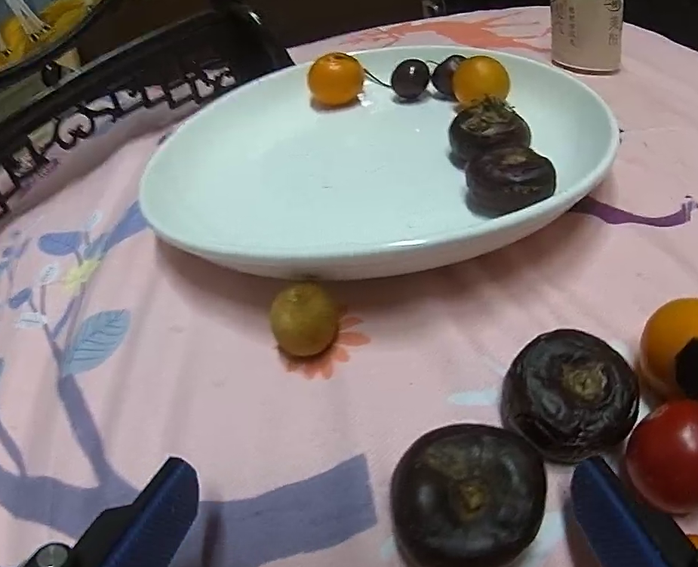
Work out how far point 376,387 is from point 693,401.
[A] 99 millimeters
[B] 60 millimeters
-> A
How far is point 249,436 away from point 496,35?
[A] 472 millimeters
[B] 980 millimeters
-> A
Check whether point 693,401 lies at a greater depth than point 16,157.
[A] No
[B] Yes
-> A
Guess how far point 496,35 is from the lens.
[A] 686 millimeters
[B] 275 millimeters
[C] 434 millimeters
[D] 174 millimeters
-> C
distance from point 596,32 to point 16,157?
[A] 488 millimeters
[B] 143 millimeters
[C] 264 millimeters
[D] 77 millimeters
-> A
